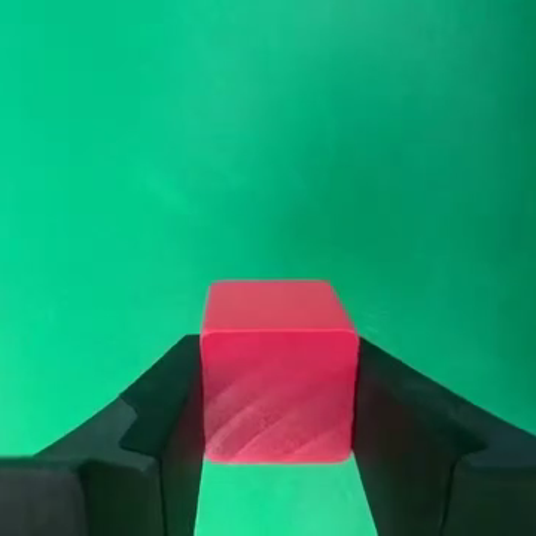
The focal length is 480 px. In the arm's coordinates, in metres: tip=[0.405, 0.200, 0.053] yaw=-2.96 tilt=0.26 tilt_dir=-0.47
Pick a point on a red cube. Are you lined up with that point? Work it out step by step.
Red cube: at (279, 371)
Where the gripper would land: (283, 356)
Error right in the picture ≈ 0.001 m
Error up in the picture ≈ 0.005 m (measured in the arm's xy plane; from this camera angle, the point appears below the landing spot)
Picture right, in the arm's axes = (cos(yaw), sin(yaw)) = (cos(-2.96), sin(-2.96)) = (-0.984, -0.181)
Picture up, in the arm's axes = (-sin(yaw), cos(yaw)) = (0.181, -0.984)
Move = error right × picture right + error up × picture up = 0.001 × (-0.984, -0.181) + 0.005 × (0.181, -0.984) = (0.000, -0.005) m
New position = tip + move = (0.405, 0.200) + (0.000, -0.005) = (0.405, 0.195) m
Length of the move = √(0.000² + (-0.005)²) = 0.005 m
Lined up (within 0.02 m)? 0.005 < 0.02, so yes
